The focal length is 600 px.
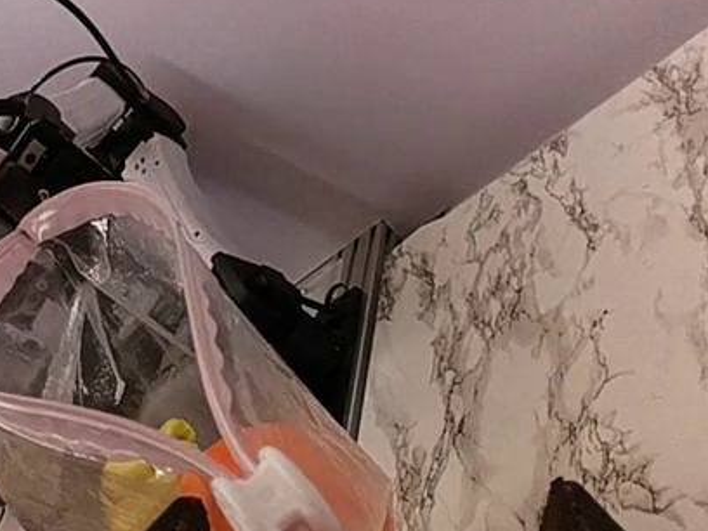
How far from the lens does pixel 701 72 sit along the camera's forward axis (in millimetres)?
427

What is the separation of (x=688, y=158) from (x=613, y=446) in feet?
0.73

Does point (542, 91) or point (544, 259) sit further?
point (542, 91)

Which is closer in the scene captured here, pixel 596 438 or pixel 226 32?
pixel 596 438

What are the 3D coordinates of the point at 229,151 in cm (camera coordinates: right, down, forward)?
(-14.8, -13.4, 69.6)

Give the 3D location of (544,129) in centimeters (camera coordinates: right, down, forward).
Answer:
(20.7, -14.6, 61.7)

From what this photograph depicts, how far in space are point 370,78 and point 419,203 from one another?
0.16 meters

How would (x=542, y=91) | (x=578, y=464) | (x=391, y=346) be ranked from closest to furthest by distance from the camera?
(x=578, y=464) < (x=391, y=346) < (x=542, y=91)

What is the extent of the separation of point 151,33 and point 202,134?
13.5cm

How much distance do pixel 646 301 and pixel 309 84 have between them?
43.1cm

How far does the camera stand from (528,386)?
0.37 m

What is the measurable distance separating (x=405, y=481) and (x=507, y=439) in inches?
3.36

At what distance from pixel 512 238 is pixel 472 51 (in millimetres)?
213

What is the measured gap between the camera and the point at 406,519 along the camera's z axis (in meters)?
0.37

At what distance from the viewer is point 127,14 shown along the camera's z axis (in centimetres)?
60.6

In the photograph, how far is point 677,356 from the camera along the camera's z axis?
0.29 metres

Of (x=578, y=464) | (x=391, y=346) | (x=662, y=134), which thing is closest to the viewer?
(x=578, y=464)

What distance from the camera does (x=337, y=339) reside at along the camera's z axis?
58.3 centimetres

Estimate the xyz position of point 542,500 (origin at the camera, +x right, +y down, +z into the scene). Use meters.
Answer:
(0.103, 0.131, 0.304)

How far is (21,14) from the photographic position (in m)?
0.62

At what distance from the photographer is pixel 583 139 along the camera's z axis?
0.51 meters

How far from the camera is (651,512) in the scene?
24.8 centimetres

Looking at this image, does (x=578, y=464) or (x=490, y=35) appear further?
(x=490, y=35)
